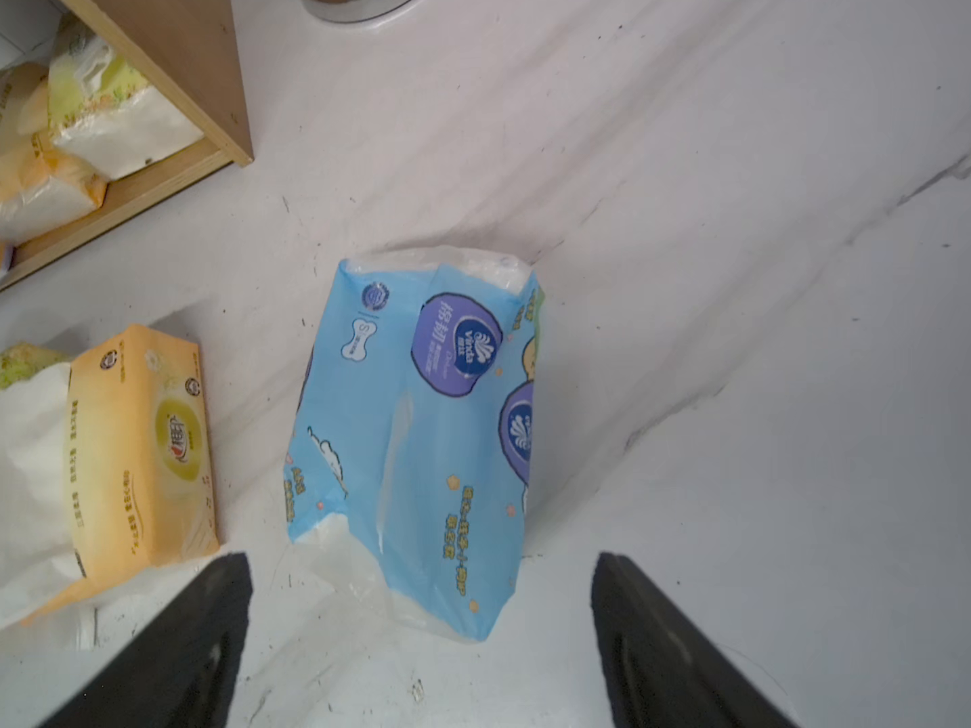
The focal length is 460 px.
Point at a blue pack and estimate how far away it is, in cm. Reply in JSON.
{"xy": [421, 423], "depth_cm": 17.7}
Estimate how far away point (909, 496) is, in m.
0.169
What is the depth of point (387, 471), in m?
0.172
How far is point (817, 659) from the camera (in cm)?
16.4
